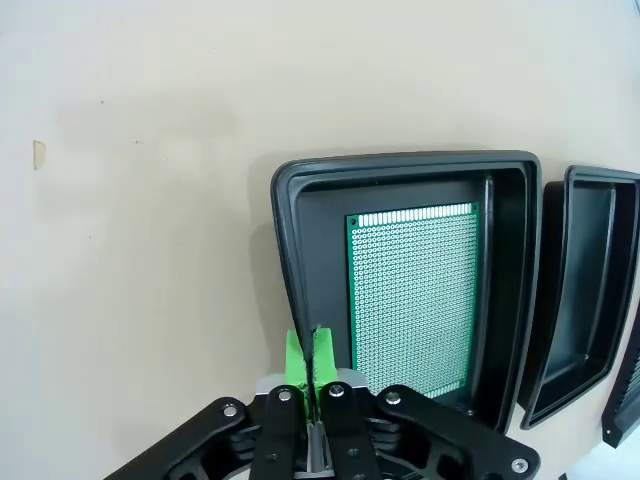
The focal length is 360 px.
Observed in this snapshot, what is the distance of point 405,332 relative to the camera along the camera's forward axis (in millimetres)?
181

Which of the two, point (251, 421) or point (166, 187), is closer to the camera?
point (251, 421)

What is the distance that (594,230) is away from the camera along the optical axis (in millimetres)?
233

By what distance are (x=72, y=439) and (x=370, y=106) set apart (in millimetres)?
231

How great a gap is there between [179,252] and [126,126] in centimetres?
5.8

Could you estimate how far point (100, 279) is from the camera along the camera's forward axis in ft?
0.445

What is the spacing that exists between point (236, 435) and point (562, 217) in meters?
0.203

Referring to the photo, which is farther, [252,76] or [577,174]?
[577,174]

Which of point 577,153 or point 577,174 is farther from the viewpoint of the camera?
point 577,153

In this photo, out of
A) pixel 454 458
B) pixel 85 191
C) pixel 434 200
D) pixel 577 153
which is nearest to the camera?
pixel 454 458

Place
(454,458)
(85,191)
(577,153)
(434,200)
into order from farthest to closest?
(577,153) > (434,200) > (85,191) > (454,458)

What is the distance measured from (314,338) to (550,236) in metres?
0.163

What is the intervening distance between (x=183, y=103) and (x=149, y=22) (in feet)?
0.137

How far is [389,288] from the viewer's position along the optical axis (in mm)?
173

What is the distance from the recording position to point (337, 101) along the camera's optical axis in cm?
15.4

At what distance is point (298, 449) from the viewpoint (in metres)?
0.081

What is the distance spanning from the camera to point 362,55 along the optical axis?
0.502ft

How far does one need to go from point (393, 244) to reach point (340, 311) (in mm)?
40

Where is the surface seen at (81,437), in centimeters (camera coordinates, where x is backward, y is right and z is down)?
(-14.2, -12.6, 10.2)

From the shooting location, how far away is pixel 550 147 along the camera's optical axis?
0.203 metres

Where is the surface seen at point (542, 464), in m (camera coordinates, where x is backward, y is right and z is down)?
(-0.297, 0.253, 0.249)

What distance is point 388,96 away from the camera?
16.1cm

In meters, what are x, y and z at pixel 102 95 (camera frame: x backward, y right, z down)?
(-0.122, -0.089, -0.061)
